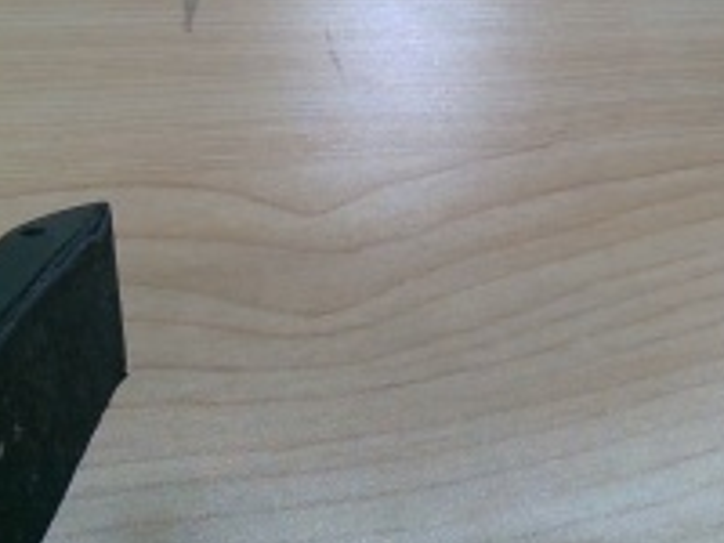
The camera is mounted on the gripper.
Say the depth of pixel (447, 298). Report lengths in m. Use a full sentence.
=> In this image, the depth of pixel (447, 298) is roughly 0.154 metres.
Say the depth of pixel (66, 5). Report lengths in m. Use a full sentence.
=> In this image, the depth of pixel (66, 5) is roughly 0.203 metres.
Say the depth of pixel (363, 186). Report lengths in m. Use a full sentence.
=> In this image, the depth of pixel (363, 186) is roughly 0.171 metres.
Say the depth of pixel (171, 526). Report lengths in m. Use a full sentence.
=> In this image, the depth of pixel (171, 526) is roughly 0.123 metres.
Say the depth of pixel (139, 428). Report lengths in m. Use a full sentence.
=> In this image, the depth of pixel (139, 428) is roughly 0.132 metres.
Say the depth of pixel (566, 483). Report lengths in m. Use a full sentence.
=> In this image, the depth of pixel (566, 483) is roughly 0.133 metres.
